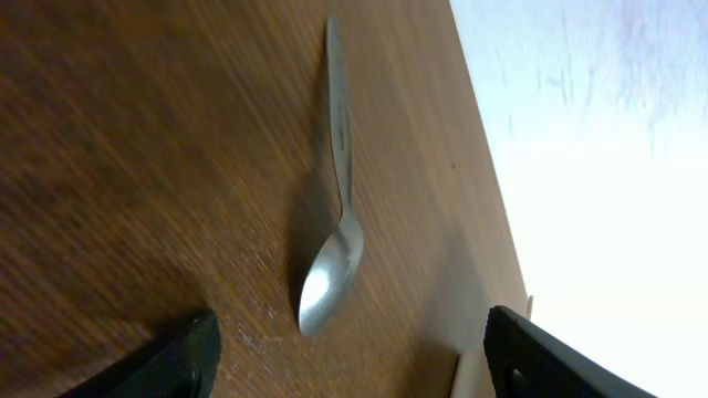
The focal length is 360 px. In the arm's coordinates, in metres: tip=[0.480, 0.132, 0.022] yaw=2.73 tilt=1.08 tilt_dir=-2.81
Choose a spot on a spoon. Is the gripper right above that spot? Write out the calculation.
Spoon: pixel (335, 264)
Where the gripper would land: (264, 315)
Error right in the picture ≈ 0.027 m
Error up in the picture ≈ 0.016 m
Picture right, in the arm's axes = (cos(yaw), sin(yaw)) = (cos(2.73), sin(2.73)) = (-0.916, 0.400)
Picture up, in the arm's axes = (-sin(yaw), cos(yaw)) = (-0.400, -0.916)
Move = error right × picture right + error up × picture up = 0.027 × (-0.916, 0.400) + 0.016 × (-0.400, -0.916) = (-0.031, -0.004) m
New position = tip + move = (0.480, 0.132) + (-0.031, -0.004) = (0.449, 0.128) m
Length of the move = √((-0.031)² + (-0.004)²) = 0.031 m
Lined up (within 0.02 m)? 0.031 ≥ 0.02, so no
